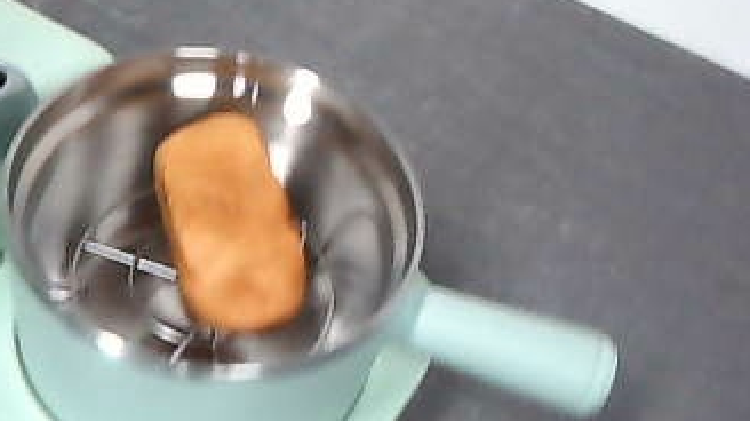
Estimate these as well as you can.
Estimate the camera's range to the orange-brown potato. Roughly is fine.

Depth: 37 centimeters.

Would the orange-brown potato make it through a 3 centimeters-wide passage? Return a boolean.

False

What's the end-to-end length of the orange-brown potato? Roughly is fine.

Roughly 9 centimeters.

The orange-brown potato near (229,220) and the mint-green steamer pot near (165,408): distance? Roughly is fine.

About 7 centimeters, straight-line.

